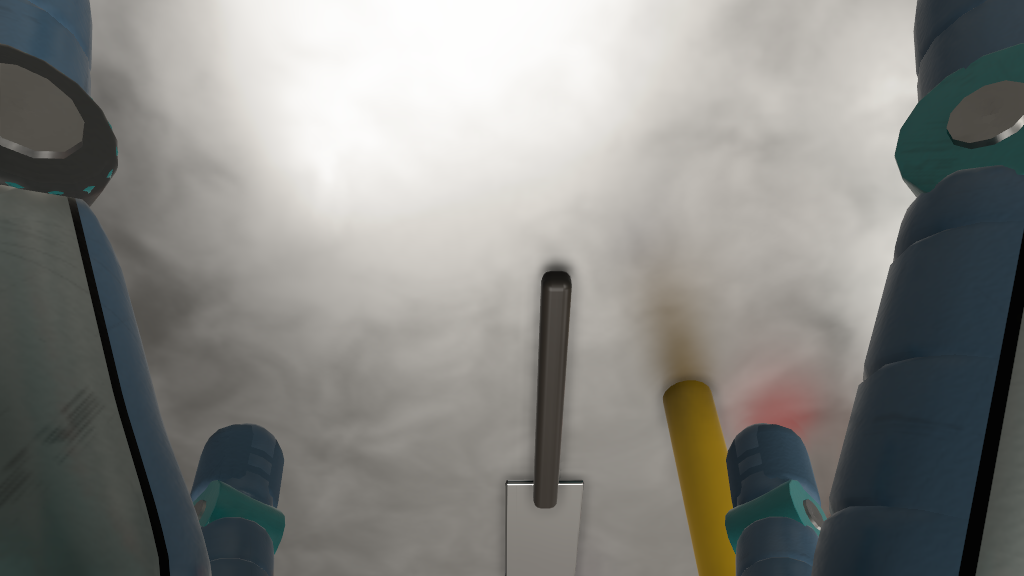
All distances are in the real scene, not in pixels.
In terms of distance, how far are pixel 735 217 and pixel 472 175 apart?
0.413 ft

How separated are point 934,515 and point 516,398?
1.356 ft

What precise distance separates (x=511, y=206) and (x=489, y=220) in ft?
0.043

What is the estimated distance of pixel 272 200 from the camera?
36.8cm

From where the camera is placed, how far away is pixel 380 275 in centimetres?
39.7

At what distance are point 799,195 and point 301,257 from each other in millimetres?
238

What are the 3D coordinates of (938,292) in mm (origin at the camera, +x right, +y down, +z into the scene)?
(29, 0, 54)

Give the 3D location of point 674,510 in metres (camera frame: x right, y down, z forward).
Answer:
(0.108, 0.147, 0.527)

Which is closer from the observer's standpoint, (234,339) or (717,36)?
(717,36)

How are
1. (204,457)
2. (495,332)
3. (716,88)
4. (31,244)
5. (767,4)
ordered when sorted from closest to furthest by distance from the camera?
(31,244) → (204,457) → (767,4) → (716,88) → (495,332)

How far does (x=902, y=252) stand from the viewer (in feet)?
0.202

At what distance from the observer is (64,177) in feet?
0.193

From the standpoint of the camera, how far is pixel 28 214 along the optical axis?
5.4 cm

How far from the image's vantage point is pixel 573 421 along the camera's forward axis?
0.469 m

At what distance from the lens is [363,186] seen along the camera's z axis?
363mm

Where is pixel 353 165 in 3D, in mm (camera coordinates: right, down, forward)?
(-71, -55, 356)

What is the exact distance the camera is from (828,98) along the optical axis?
1.109 feet

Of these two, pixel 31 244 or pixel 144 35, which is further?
pixel 144 35

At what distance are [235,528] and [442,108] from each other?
238mm

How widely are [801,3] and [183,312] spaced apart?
0.324 m

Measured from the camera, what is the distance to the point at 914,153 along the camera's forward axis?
2.50 inches

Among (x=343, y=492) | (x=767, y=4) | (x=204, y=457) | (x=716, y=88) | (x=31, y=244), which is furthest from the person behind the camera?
(x=343, y=492)
